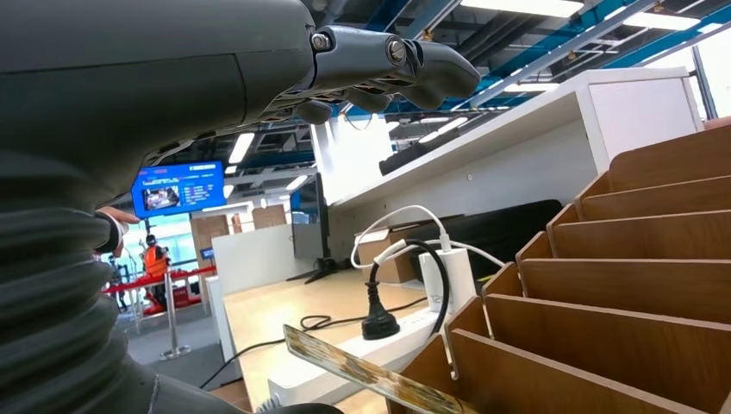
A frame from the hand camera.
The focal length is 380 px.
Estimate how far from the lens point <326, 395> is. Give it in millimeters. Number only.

295

